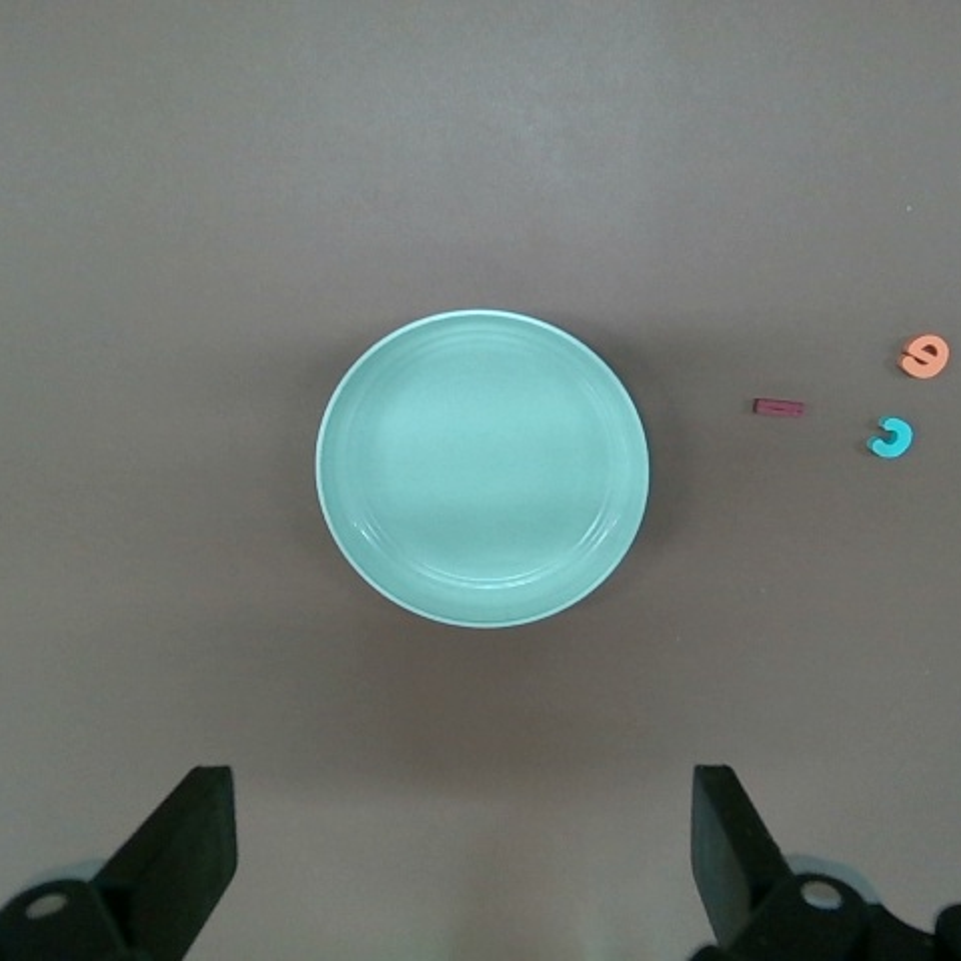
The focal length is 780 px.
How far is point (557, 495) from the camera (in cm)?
48.3
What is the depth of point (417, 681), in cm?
53.2
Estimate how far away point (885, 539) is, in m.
0.49
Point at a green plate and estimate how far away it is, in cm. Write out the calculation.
Position in the image: (483, 471)
Edge pixels: (317, 468), (647, 468)
Span in pixels = 647 − 317 = 330 px
True span ≈ 19.5 cm
Depth = focal length × true span ÷ span in pixels = 780 × 19.5 ÷ 330 = 46.1 cm
